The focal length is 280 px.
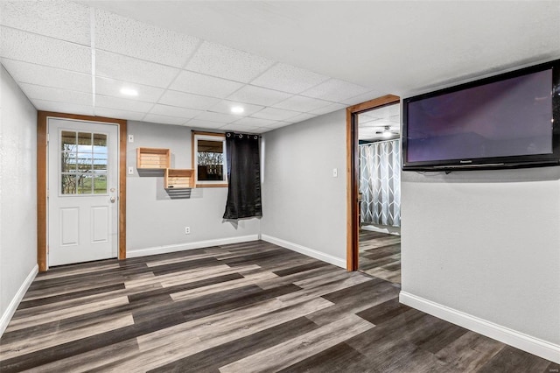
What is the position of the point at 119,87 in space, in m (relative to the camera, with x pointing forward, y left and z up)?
(2.97, 1.71, 1.06)

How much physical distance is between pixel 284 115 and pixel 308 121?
54 cm

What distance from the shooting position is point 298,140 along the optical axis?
191 inches

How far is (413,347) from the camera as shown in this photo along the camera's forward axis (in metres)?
2.11

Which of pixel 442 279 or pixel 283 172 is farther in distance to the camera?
pixel 283 172

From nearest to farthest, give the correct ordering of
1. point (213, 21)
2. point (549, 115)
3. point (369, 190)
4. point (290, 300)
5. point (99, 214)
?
point (213, 21) < point (549, 115) < point (290, 300) < point (99, 214) < point (369, 190)

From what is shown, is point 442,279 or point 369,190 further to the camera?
point 369,190

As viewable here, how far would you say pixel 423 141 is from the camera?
2.55 m

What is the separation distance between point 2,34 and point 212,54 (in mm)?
1403

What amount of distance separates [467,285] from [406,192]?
973 millimetres

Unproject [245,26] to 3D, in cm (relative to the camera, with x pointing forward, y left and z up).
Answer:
(164, 20, 94)

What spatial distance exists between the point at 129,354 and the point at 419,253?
8.60ft

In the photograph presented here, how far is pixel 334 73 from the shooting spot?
231 centimetres

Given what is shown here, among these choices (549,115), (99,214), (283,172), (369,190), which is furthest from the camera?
(369,190)

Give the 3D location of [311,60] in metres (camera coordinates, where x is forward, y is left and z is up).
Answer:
(2.08, -0.24, 0.93)

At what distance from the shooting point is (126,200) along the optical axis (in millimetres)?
4555

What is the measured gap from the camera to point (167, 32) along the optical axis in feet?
6.40

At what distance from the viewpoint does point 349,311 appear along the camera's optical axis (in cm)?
269

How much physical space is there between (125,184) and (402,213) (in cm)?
414

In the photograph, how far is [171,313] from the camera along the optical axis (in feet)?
8.77

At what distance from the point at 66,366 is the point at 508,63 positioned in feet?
12.4

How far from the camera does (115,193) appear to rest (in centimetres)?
451

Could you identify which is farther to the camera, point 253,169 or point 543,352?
point 253,169
